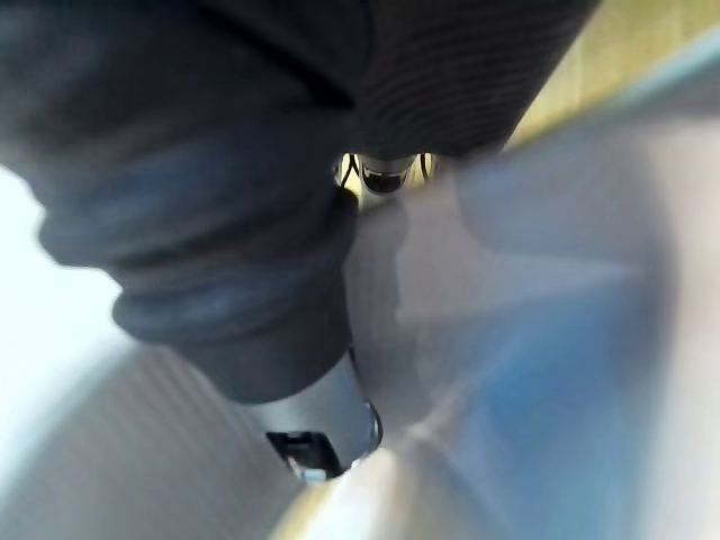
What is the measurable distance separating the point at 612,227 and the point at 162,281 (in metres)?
0.118

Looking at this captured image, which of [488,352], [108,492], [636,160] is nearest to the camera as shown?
[108,492]

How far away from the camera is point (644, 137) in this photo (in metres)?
0.086

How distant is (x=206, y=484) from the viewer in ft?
0.225

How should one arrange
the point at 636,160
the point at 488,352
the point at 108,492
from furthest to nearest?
the point at 488,352
the point at 636,160
the point at 108,492

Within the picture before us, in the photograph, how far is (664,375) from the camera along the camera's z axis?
0.089m

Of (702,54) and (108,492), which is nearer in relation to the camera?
(108,492)

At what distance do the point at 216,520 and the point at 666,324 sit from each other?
5.41 inches

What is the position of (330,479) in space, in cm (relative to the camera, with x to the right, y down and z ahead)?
(-0.5, 4.6, 7.9)

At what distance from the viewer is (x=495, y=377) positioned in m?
0.105

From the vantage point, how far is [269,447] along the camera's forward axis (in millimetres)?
81

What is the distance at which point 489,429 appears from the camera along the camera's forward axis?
9.9 centimetres

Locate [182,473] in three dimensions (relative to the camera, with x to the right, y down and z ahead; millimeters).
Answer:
(-33, 37, 66)

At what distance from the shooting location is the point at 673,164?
0.090m

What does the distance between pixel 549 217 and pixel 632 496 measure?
75 mm

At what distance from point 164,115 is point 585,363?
0.370 ft

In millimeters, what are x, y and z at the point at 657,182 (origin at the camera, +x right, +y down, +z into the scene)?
(86, -29, 93)

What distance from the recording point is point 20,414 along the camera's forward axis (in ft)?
0.212

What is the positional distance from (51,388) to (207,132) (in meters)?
0.064

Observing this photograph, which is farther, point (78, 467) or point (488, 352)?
point (488, 352)

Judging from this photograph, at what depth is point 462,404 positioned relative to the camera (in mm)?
106

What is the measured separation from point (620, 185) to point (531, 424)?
0.218ft

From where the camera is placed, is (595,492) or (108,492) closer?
(108,492)
